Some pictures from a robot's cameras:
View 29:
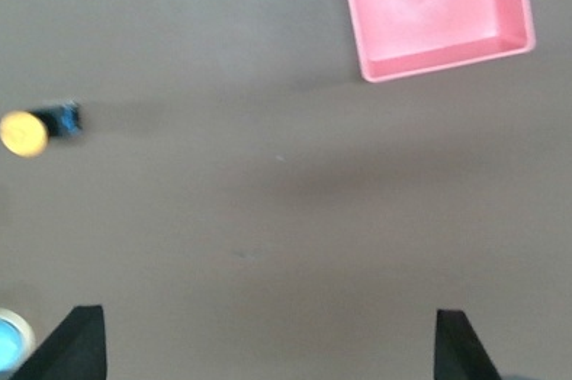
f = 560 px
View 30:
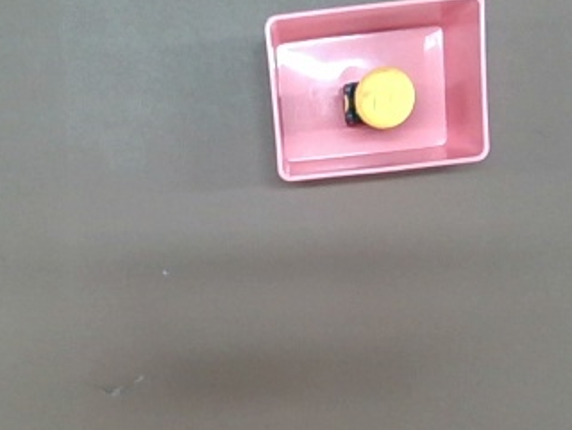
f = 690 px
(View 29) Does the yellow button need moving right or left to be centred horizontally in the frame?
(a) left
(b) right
b
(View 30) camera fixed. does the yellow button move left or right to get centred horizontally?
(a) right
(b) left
b
